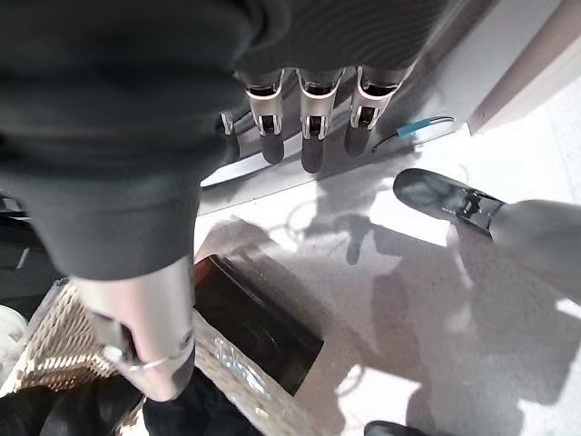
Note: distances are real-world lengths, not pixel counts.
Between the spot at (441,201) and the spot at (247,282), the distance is 42.0 cm.
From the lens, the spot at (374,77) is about 11.1 cm away.
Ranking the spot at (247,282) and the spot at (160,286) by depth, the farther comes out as the spot at (247,282).
